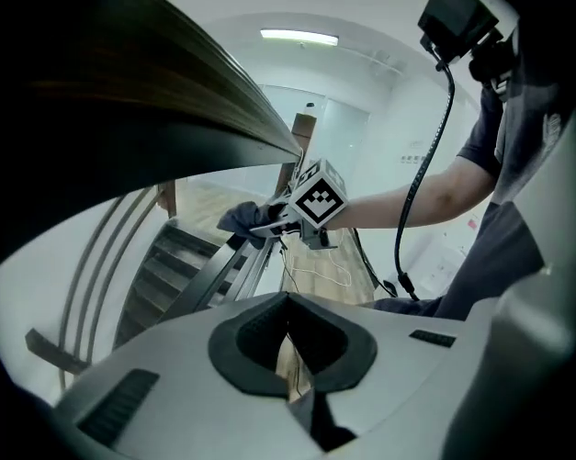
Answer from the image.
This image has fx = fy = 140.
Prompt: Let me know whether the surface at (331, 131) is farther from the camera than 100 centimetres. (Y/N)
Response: Y.

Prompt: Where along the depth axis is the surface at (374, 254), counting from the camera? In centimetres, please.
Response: 168.8 centimetres.

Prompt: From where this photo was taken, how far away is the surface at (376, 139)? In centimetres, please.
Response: 219.8 centimetres.

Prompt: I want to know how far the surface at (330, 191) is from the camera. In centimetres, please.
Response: 18.2 centimetres.

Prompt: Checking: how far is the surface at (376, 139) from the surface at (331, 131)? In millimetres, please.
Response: 931 millimetres.

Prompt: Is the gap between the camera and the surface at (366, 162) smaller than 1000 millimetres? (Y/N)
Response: N.

